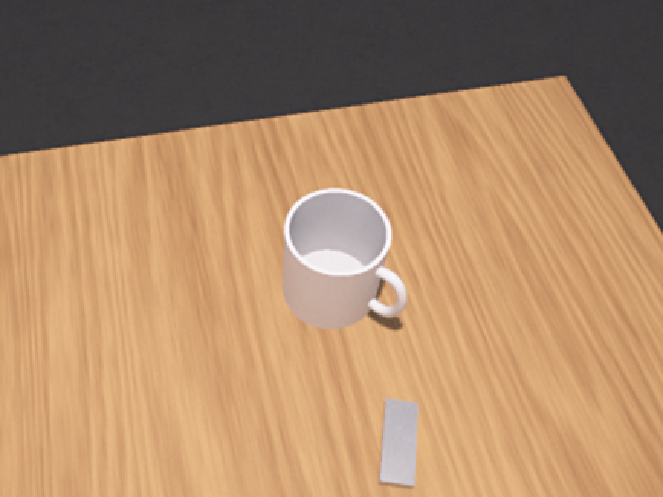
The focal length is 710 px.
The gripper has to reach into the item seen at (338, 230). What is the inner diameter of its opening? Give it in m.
0.086 m
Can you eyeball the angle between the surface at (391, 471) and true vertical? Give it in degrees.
90 degrees
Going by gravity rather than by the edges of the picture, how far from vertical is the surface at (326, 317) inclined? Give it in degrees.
0 degrees
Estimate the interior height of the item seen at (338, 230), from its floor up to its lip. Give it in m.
0.093 m
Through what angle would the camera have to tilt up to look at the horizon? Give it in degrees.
55 degrees
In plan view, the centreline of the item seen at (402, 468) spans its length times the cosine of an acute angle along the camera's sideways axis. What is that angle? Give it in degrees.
84 degrees
